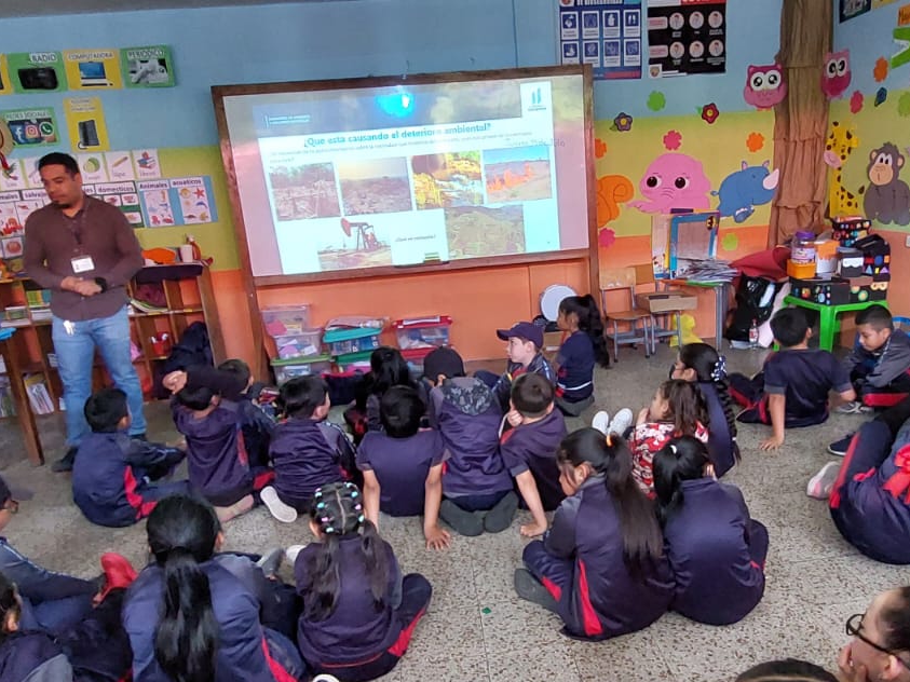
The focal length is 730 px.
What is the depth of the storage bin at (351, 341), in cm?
490.2
